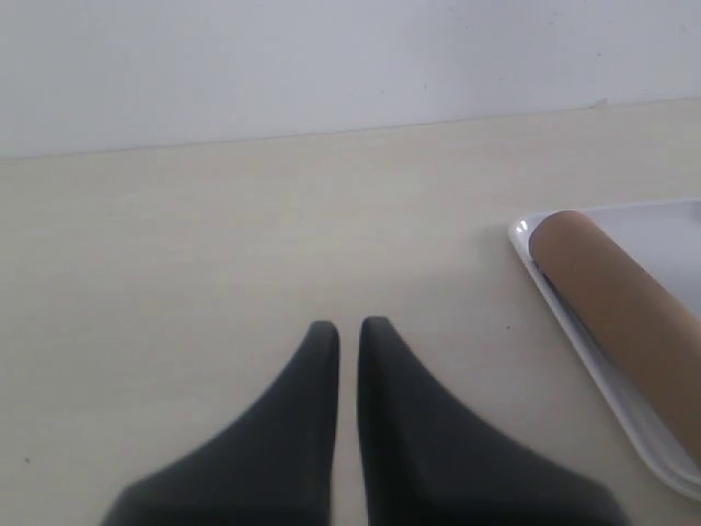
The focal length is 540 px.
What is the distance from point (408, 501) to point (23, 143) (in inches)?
28.57

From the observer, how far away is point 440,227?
48.2 cm

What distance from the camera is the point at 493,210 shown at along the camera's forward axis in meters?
0.499

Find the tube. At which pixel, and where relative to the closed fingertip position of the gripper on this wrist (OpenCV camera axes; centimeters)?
(619, 301), offset (16.5, 0.7, 21.5)

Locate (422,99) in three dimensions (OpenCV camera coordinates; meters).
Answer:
(0.089, -0.169, 0.655)

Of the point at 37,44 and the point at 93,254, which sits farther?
the point at 37,44

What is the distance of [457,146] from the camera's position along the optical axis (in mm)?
622

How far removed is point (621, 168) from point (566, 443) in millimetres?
351

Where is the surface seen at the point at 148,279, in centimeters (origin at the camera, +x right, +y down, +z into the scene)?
(-16.3, 3.4, 44.2)

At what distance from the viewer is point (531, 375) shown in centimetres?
33.5

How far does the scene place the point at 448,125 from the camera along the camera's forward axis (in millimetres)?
672

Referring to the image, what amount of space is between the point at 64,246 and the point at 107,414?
223 mm

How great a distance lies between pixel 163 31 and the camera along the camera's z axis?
0.587 m

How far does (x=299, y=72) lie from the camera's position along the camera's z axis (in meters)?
0.625

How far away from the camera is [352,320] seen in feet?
1.271

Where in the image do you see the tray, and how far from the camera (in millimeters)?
[657,459], 287 millimeters

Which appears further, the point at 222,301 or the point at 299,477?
the point at 222,301

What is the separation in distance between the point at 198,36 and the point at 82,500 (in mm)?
471

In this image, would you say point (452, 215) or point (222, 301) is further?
point (452, 215)
